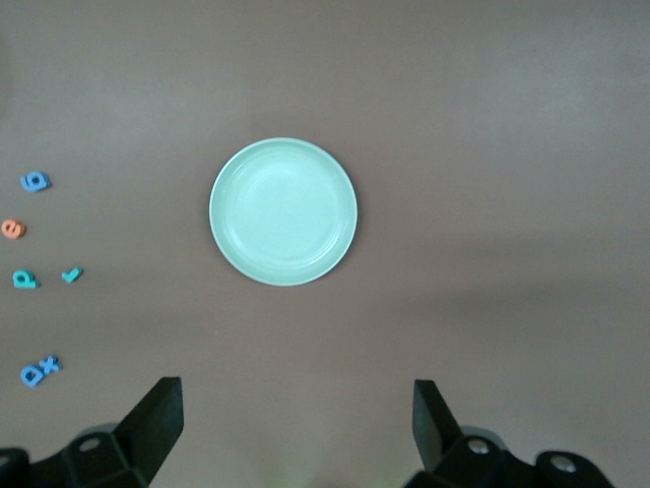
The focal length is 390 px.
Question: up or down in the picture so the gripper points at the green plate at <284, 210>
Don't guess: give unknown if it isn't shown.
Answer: Up

